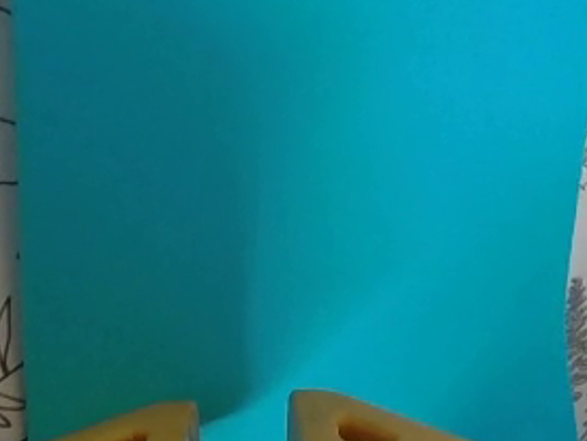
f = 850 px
The surface at (67,93) appears at a camera distance of 6.7 cm.
The distance between the camera and the surface at (425,26) comes out to 9.6 cm.
The distance from the camera to the surface at (125,221) is 7.7 cm.
In camera coordinates, the surface at (367,322) has a depth of 11.2 cm.
